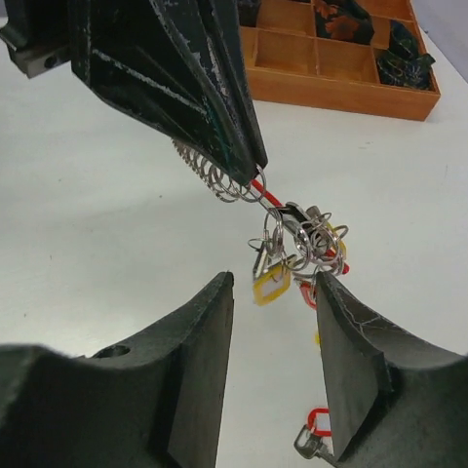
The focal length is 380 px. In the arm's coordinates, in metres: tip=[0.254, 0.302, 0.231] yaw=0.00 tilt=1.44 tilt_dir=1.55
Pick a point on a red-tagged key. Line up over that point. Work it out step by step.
Red-tagged key: pixel (317, 432)
Going straight down, the gripper lands at: (231, 382)
Offset right in the picture ≈ 0.075 m
Offset up in the picture ≈ -0.039 m
Picture right, in the arm's axes = (cos(yaw), sin(yaw)) = (cos(0.00), sin(0.00)) = (1.000, 0.000)
Picture up, in the arm's axes = (-sin(yaw), cos(yaw)) = (0.000, 1.000)
Move = offset right × picture right + offset up × picture up = 0.075 × (1.000, 0.000) + (-0.039) × (0.000, 1.000) = (0.075, -0.039) m
Target = tip + move = (0.254, 0.302) + (0.075, -0.039) = (0.329, 0.263) m
Distance to move = √(0.075² + (-0.039)²) = 0.085 m
Already lined up (within 0.02 m)? 0.085 ≥ 0.02, so no
